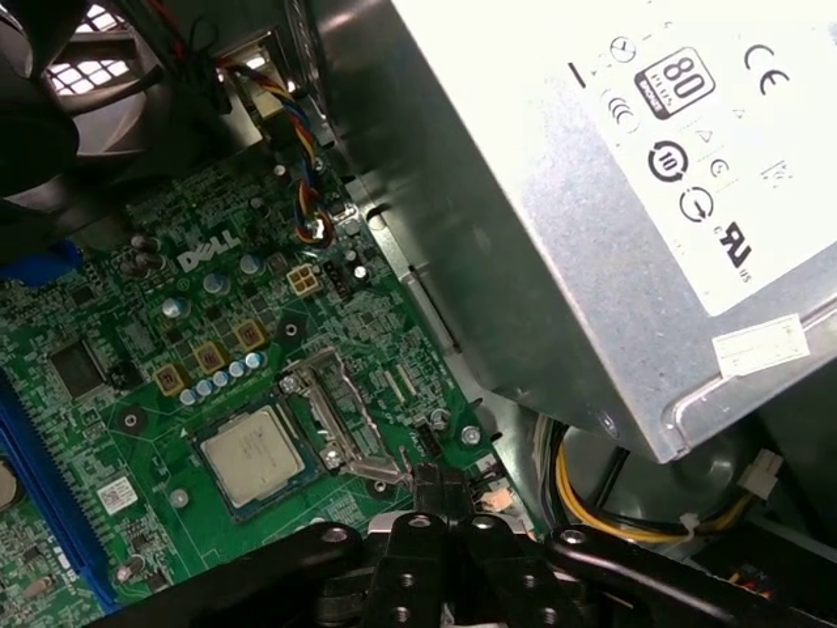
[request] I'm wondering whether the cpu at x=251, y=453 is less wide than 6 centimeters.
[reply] yep
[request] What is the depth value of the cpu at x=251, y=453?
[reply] roughly 20.9 centimeters
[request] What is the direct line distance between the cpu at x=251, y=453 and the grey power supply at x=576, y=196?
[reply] roughly 17.3 centimeters
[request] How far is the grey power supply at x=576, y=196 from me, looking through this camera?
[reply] roughly 8.1 centimeters
